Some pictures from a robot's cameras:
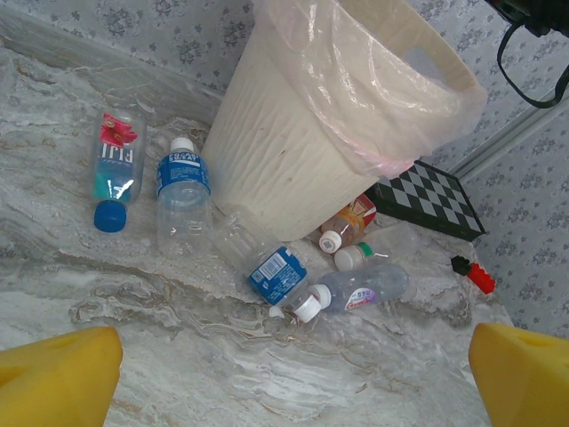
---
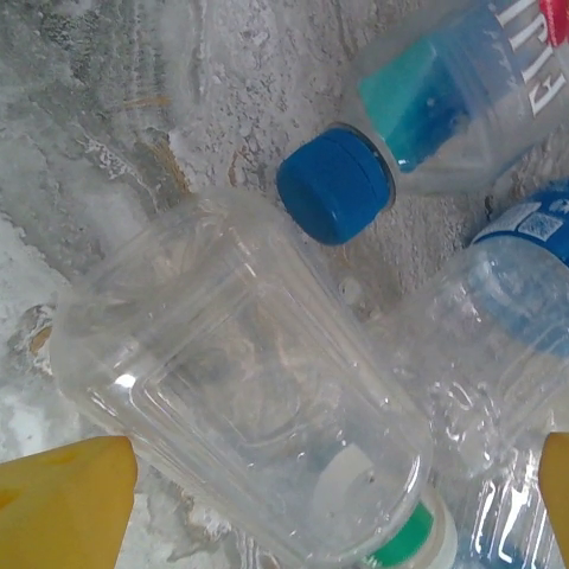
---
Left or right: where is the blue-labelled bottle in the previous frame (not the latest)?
left
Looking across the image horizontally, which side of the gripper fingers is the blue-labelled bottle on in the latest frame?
right
